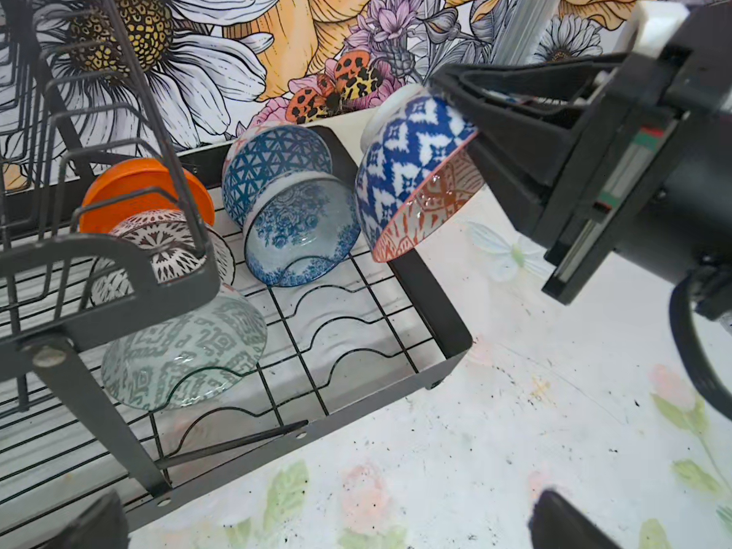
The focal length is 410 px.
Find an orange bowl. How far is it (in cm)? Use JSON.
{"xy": [135, 175], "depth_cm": 34.4}
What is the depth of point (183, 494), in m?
0.28
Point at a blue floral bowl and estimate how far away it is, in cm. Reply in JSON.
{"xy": [282, 150], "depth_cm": 38.1}
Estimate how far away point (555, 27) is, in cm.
61.5
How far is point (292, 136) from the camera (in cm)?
38.4
